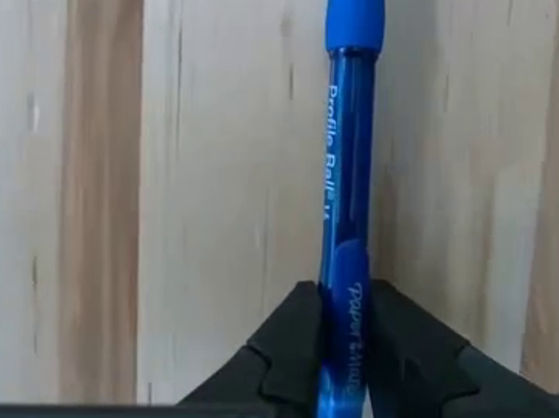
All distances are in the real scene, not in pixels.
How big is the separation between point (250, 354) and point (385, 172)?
55 millimetres

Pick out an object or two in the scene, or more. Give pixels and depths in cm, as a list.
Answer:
- blue pen (347,272): 9.3 cm

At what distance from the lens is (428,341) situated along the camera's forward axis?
0.075m

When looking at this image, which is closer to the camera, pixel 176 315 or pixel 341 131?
pixel 341 131

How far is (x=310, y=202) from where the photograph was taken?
11.1cm

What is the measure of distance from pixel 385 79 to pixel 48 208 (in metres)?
0.081

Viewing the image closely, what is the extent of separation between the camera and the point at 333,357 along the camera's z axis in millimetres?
93

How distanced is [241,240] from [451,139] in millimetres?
52

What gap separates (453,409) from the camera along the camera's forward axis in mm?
58

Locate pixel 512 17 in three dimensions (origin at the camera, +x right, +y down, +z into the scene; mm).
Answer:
(50, -41, 105)

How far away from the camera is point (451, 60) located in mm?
107

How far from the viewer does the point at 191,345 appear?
11.6 cm

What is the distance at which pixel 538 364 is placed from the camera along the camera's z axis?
4.39 inches

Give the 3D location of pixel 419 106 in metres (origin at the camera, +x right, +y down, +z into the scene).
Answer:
(0.031, -0.022, 0.108)

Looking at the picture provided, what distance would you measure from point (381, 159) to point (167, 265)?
54 millimetres

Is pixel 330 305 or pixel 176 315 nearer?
pixel 330 305

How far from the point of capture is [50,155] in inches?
4.49
